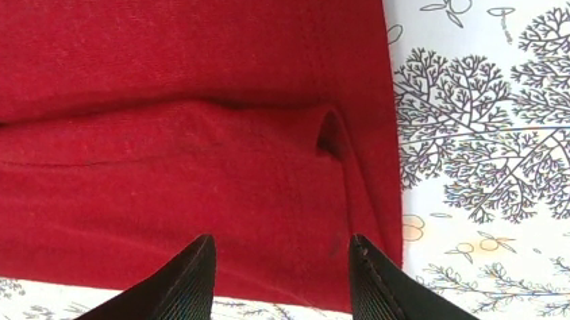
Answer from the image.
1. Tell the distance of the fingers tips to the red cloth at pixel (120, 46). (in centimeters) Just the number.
8.5
